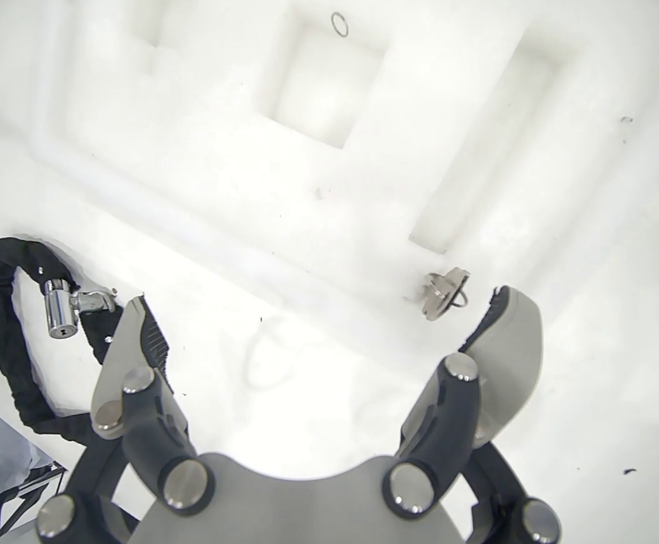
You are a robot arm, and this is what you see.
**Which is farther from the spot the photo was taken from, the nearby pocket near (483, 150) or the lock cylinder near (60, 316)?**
the lock cylinder

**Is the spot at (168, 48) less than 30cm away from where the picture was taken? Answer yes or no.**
yes

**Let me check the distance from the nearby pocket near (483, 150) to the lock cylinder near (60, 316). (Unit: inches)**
Around 11.4in.

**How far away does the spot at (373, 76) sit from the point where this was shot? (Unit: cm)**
The spot at (373, 76) sits about 12.9cm away.

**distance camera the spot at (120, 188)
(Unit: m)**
Roughly 0.200m from the viewpoint.

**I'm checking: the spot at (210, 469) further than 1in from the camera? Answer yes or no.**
yes

